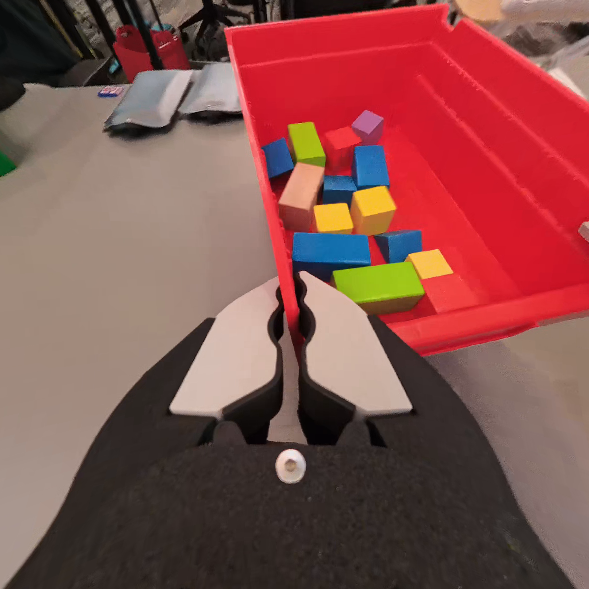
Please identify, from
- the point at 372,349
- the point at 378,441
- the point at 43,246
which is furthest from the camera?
the point at 43,246

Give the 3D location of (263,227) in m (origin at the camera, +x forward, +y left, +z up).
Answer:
(0.301, 0.037, 0.081)

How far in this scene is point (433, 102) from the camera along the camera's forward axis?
0.25 m

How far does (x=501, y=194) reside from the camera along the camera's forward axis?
204 millimetres

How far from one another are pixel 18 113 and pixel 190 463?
0.83 meters

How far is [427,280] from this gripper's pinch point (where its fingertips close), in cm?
10.6

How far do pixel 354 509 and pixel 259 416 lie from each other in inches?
1.36

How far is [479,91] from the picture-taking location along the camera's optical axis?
21.0 cm

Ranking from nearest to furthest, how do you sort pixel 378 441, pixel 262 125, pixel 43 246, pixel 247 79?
pixel 378 441 → pixel 247 79 → pixel 262 125 → pixel 43 246

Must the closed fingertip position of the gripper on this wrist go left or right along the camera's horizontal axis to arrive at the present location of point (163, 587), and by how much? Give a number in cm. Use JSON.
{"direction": "left", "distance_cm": 1.8}

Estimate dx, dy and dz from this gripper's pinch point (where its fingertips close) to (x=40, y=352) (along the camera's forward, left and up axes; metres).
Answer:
(0.099, 0.248, -0.066)

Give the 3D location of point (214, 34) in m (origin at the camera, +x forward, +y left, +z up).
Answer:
(2.067, 0.671, 2.172)

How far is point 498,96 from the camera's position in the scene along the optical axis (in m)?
0.20

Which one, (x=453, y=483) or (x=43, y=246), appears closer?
(x=453, y=483)

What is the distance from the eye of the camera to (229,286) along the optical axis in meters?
0.27

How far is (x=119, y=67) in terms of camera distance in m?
2.11

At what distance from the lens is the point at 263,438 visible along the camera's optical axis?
197 millimetres

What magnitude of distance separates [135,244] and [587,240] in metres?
0.41

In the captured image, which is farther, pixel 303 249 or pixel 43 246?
pixel 43 246

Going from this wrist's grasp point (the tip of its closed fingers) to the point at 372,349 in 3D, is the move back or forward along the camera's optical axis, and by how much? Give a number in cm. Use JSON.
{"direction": "back", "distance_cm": 6.3}

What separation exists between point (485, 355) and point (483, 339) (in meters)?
0.09

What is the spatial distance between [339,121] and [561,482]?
1.261ft

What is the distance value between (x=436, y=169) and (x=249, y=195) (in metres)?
0.22

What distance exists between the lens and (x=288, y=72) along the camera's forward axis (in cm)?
24.9

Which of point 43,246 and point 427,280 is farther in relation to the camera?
point 43,246

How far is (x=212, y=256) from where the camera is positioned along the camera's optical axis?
0.28 meters

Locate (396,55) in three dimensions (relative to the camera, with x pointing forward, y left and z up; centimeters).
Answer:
(25.3, -10.5, 24.5)
